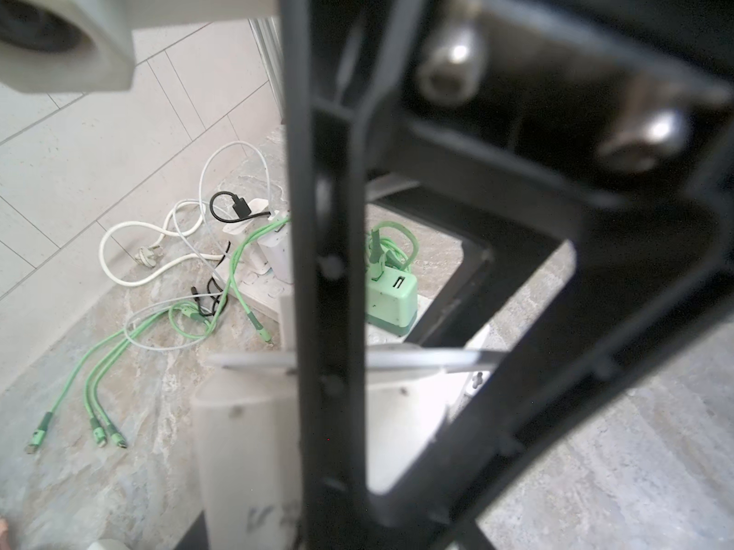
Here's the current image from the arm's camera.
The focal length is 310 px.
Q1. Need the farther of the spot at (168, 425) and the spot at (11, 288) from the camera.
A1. The spot at (11, 288)

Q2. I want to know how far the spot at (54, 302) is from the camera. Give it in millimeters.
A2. 393 mm

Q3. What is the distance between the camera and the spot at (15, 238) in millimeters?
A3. 349 mm

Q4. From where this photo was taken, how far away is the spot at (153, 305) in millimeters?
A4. 384 mm

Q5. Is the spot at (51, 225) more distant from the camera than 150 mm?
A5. Yep

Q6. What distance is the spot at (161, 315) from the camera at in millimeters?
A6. 371 mm

